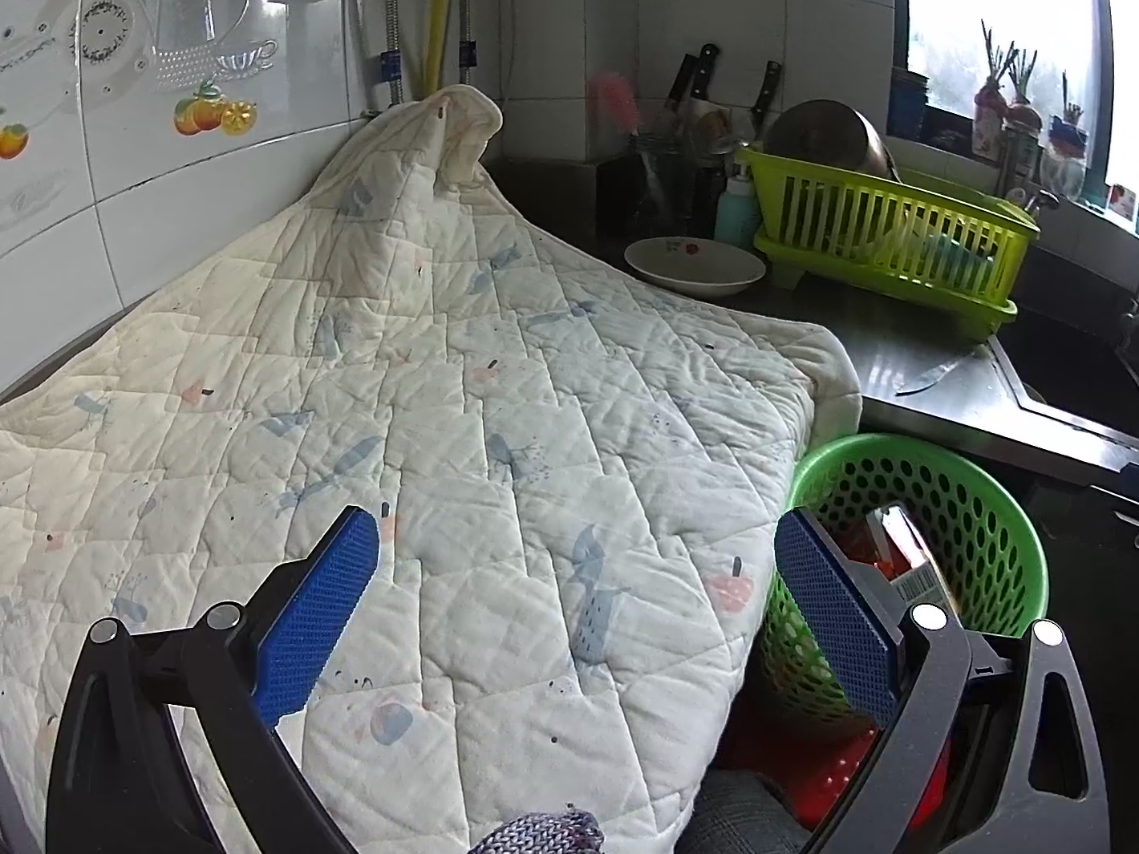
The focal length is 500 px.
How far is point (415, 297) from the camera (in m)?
0.513
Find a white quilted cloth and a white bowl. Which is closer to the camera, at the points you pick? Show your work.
White quilted cloth: pixel (574, 449), depth ~ 35.0 cm
White bowl: pixel (703, 268), depth ~ 65.9 cm
Comparison: 35.0 < 65.9
Closer to the camera: white quilted cloth
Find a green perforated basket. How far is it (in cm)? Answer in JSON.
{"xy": [984, 543], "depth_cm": 33.7}
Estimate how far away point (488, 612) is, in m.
0.238
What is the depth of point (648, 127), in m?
0.732
